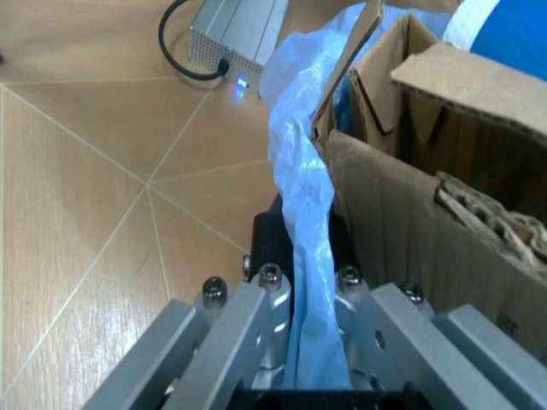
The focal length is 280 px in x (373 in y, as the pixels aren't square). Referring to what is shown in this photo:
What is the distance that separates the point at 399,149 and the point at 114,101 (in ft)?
1.24

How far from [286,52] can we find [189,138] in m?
0.28

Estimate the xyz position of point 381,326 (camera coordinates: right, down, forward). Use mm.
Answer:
(31, 25, 78)

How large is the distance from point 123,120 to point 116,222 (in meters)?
0.12

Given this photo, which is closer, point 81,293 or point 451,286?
point 451,286

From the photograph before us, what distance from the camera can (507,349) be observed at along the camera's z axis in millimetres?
67

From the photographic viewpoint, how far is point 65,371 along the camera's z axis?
25.0 centimetres

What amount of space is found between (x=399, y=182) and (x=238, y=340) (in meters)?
0.08

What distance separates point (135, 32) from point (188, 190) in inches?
9.25

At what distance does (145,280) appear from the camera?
302 millimetres

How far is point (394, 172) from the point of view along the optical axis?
0.350 feet

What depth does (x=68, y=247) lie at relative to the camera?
29.0 centimetres

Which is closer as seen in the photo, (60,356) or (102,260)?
(60,356)

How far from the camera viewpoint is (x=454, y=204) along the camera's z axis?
0.317ft

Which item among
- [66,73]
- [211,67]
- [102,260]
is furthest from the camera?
[211,67]

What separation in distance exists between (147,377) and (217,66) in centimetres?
43.8

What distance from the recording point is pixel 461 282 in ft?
0.34

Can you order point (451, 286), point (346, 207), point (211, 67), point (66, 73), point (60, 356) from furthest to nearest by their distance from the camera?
point (211, 67)
point (66, 73)
point (60, 356)
point (346, 207)
point (451, 286)

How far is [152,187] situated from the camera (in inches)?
13.61

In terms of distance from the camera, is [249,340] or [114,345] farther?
[114,345]

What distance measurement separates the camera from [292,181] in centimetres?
10.2

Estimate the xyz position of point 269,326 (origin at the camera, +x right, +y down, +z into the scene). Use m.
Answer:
(-0.001, 0.029, 0.091)

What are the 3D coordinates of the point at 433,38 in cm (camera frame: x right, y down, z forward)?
(6.4, -5.0, 10.8)
